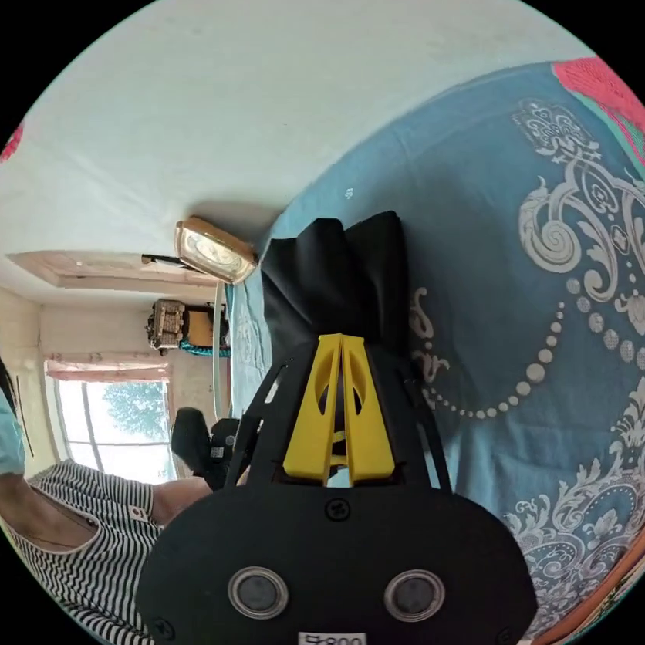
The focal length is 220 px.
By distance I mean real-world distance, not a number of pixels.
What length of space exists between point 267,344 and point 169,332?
2701mm

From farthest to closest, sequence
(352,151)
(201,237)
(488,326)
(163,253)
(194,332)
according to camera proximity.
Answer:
(194,332), (163,253), (201,237), (352,151), (488,326)

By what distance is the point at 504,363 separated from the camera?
237 millimetres

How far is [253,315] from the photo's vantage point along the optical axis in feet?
3.813

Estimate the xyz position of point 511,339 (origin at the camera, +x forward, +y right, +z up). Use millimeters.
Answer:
(232, 265, -18)

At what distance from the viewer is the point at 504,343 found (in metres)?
0.241

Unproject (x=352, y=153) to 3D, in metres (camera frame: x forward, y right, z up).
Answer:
(0.542, 0.080, 0.511)

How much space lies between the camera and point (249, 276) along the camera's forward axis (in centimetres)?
127.6

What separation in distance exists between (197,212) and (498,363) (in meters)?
1.261

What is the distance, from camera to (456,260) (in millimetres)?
312

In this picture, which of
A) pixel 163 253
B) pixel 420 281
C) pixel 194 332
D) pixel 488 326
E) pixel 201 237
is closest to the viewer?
pixel 488 326

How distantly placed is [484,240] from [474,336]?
0.154 m

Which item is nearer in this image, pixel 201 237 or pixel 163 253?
pixel 201 237

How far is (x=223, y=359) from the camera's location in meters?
4.160

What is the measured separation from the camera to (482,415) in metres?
0.251

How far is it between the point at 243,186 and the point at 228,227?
1.183 feet

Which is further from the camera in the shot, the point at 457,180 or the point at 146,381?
the point at 146,381

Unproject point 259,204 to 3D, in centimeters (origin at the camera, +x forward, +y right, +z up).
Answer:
(89.9, -29.1, 53.9)

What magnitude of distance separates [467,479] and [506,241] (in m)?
0.386

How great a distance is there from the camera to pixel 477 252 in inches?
11.04

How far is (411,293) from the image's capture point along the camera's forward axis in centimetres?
38.5

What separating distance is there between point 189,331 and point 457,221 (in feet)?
12.020

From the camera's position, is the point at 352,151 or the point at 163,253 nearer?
the point at 352,151
